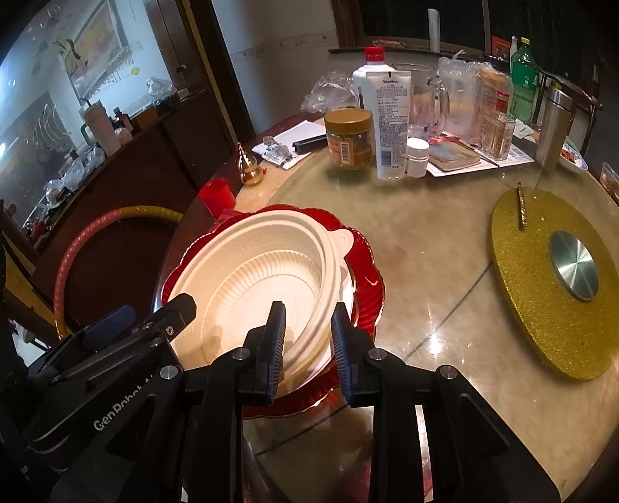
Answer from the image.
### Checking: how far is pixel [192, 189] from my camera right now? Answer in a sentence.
From the viewpoint of this photo, pixel [192, 189] is 110.7 cm away.

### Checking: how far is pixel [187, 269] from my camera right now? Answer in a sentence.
From the viewpoint of this photo, pixel [187, 269] is 18.8 cm away.

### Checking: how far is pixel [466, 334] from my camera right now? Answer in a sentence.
From the viewpoint of this photo, pixel [466, 334] is 19.4 cm away.

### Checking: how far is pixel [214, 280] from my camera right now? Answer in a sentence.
From the viewpoint of this photo, pixel [214, 280] is 19.5 cm away.

